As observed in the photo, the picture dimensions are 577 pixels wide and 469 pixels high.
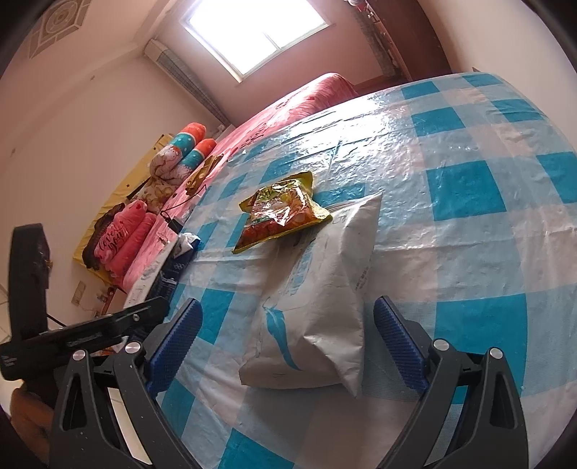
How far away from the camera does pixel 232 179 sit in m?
0.415

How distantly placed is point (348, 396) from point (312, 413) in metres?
0.025

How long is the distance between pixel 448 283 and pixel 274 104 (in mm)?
1827

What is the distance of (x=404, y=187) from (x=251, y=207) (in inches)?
5.79

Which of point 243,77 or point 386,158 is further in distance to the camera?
point 243,77

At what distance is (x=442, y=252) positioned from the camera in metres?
0.112

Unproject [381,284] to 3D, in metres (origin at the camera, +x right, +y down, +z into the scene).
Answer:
(0.056, 0.028, 0.127)

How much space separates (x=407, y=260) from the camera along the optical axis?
4.88 inches

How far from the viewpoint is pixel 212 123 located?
2.817 m

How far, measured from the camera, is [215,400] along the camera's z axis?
0.138m

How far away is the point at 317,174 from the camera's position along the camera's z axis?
244 millimetres

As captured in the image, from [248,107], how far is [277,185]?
303.1cm

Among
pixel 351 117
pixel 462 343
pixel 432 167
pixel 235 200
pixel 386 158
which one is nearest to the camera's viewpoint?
pixel 462 343

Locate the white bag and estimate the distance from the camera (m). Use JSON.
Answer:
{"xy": [317, 306], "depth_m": 0.102}

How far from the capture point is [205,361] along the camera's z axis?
0.171 m

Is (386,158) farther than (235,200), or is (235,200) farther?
(235,200)

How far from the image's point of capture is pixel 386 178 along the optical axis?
17.6cm

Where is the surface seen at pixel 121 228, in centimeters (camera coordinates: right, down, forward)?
(-137.8, -8.1, 142.8)
